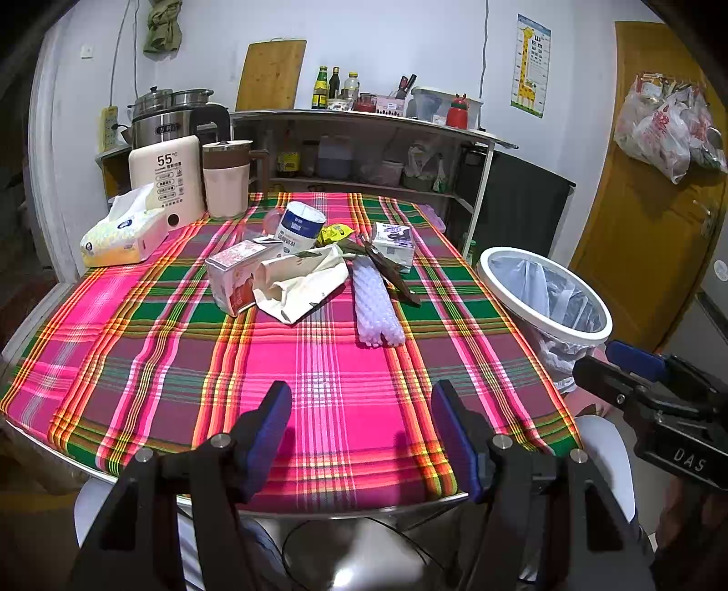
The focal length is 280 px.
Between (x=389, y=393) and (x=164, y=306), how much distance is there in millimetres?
234

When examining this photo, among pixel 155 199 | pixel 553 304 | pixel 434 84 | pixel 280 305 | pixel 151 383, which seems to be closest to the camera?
pixel 151 383

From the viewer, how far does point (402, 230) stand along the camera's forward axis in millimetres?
347

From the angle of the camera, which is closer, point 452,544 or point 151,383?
point 151,383

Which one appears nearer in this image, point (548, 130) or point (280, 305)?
point (280, 305)

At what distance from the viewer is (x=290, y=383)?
0.625 ft

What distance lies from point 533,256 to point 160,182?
653mm

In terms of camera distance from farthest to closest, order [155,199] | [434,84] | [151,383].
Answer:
1. [434,84]
2. [155,199]
3. [151,383]

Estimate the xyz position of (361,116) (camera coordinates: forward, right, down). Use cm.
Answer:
(81.1, 0.8, -68.9)

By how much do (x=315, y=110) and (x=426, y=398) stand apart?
95.2 cm

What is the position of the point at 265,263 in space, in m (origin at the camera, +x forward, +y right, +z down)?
(0.227, -0.081, -0.042)

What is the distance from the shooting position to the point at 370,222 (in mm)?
453

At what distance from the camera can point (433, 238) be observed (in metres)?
0.43

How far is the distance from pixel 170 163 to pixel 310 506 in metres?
0.48

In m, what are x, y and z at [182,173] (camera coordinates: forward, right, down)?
(0.349, -0.289, -0.228)

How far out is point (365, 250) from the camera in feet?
0.98

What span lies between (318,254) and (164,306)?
170mm

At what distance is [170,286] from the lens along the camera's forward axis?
0.865ft

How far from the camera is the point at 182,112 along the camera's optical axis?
0.29m

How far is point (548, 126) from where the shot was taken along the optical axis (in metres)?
1.07

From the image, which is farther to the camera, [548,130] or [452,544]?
[548,130]

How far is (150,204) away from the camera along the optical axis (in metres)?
0.33

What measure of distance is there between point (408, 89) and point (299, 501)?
1.52 metres
